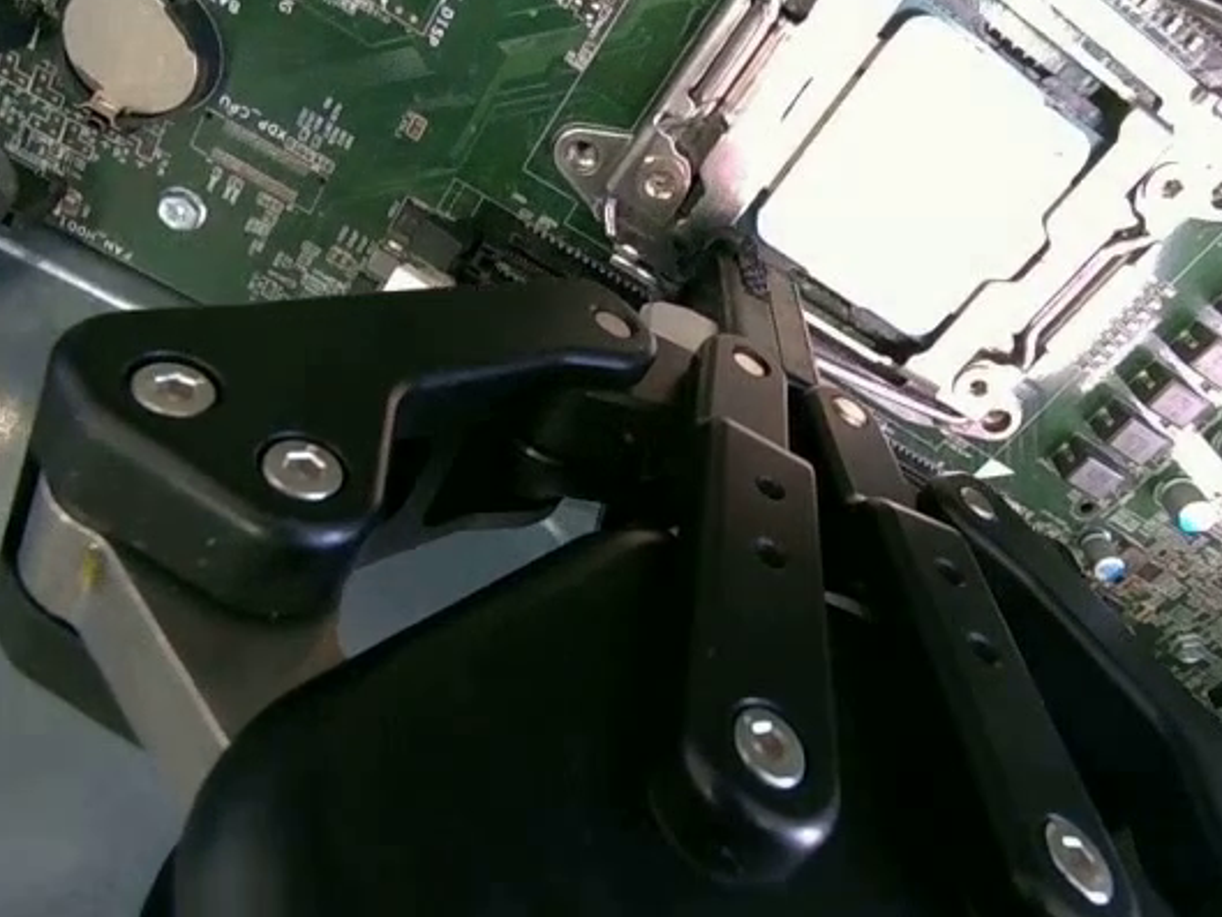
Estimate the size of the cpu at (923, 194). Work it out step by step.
Actual span ≈ 4.4 cm
Edges: (846, 296), (1018, 70)
Span in pixels = sqrt((1018 - 846)^2 + (296 - 70)^2) = 284 px
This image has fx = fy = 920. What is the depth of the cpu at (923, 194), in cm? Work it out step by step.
Distance from the camera = focal length * actual span / span in pixels = 920 * 4.4 / 284 = 14.3 cm
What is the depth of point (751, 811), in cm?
6.1
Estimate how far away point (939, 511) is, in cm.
11.8
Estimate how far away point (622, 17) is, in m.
0.142
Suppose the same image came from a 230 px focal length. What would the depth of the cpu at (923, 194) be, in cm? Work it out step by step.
Distance from the camera = focal length * actual span / span in pixels = 230 * 4.4 / 284 = 3.6 cm
